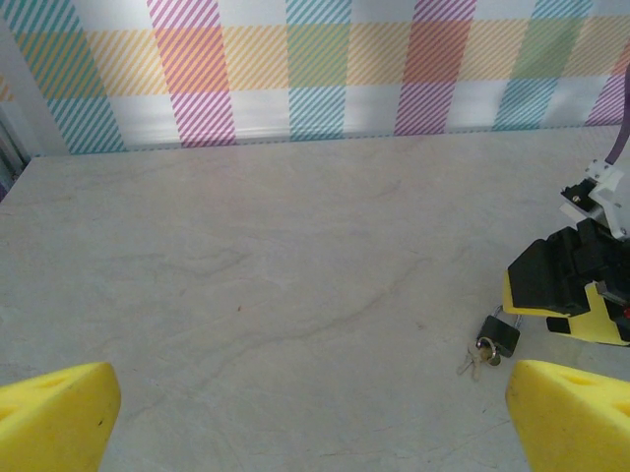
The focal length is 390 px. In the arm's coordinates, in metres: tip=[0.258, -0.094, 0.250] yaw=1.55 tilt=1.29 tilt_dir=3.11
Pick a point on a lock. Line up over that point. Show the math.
Lock: pixel (499, 335)
Spot straight below the gripper: below the image
Offset right in the image ≈ 0.181 m
Offset up in the image ≈ 0.155 m
Image right, in the arm's axes = (cos(yaw), sin(yaw)) = (cos(1.55), sin(1.55)) = (0.021, 1.000)
Image up, in the arm's axes = (-sin(yaw), cos(yaw)) = (-1.000, 0.021)
Move = offset right * image right + offset up * image up = 0.181 * (0.021, 1.000) + 0.155 * (-1.000, 0.021) = (-0.151, 0.184) m
Goal = tip + move = (0.258, -0.094) + (-0.151, 0.184) = (0.107, 0.090) m
Length of the move = sqrt((-0.151)^2 + 0.184^2) = 0.238 m
Lined up before the move (within 0.02 m)? 0.238 >= 0.02, so no
